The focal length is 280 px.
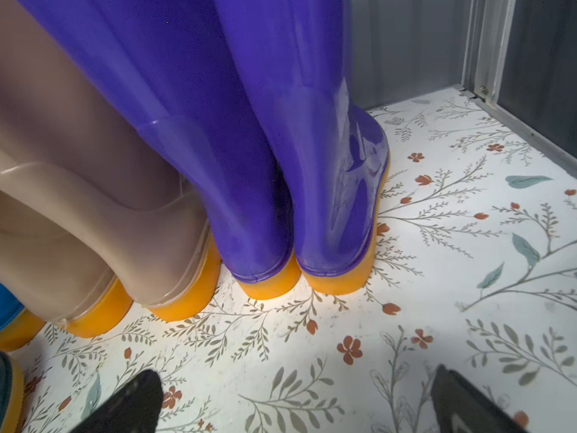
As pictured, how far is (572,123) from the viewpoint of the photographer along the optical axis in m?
0.295

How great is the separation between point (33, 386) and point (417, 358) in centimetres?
30.0

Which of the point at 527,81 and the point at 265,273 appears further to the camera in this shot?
the point at 527,81

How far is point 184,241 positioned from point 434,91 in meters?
0.425

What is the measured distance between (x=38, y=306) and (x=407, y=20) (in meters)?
0.500

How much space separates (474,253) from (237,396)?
0.639 ft

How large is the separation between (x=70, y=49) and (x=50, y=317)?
0.204m

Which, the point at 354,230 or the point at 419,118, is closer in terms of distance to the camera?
the point at 354,230

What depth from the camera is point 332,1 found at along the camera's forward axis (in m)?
0.095

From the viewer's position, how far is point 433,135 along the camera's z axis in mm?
331

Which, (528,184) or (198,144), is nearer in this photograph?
(198,144)

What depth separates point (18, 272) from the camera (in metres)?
0.205

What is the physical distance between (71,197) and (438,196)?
0.908 ft

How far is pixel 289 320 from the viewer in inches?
8.39

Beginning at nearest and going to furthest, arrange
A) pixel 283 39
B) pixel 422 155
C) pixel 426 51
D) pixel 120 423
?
1. pixel 120 423
2. pixel 283 39
3. pixel 422 155
4. pixel 426 51

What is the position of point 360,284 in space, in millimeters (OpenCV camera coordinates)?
(55, 48, 210)

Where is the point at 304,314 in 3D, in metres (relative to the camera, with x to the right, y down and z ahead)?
(0.012, 0.070, 0.213)

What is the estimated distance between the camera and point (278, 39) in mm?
103

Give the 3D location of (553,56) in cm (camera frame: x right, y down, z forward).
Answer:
(29.3, -16.4, 30.3)

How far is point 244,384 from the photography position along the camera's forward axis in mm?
188

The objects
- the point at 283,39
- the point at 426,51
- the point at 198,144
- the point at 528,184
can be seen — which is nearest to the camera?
the point at 283,39

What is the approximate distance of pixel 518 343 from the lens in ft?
0.519

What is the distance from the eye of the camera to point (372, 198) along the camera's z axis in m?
0.212
